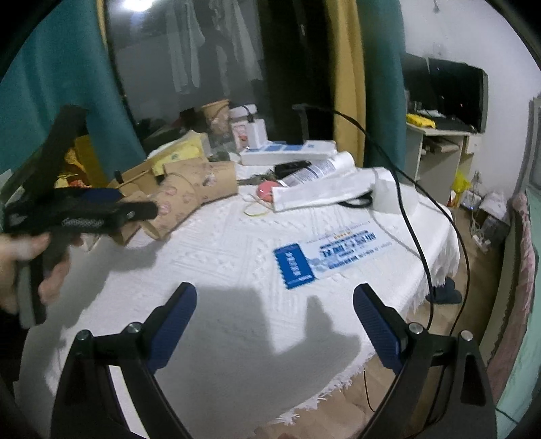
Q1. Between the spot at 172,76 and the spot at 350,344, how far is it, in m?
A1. 0.908 metres

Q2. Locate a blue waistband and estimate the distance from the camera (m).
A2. not in frame

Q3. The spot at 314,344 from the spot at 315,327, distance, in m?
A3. 0.014 metres

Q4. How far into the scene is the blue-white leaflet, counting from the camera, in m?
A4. 0.184 metres

